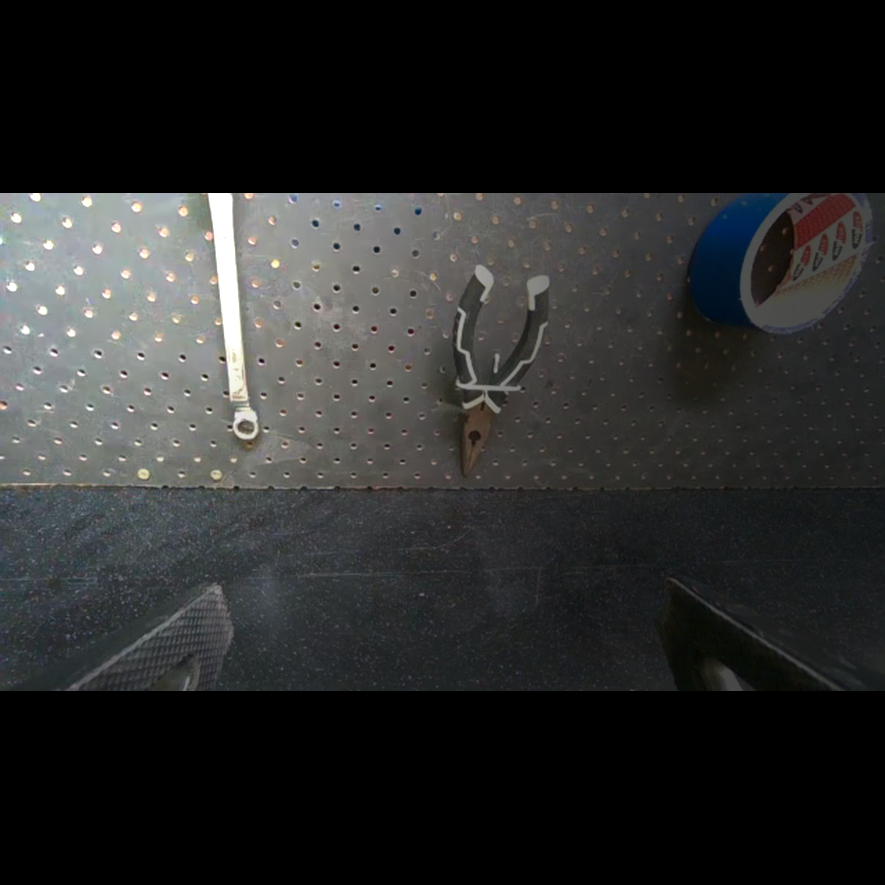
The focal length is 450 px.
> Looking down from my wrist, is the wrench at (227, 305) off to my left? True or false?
True
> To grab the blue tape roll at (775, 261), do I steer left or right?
Right
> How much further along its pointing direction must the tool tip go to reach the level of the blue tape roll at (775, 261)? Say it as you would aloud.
Twelve inches
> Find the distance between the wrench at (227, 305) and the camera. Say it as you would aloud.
Twelve inches
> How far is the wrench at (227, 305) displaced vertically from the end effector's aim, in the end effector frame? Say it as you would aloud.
One inch up
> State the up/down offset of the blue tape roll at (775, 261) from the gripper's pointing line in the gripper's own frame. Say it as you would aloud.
Two inches up
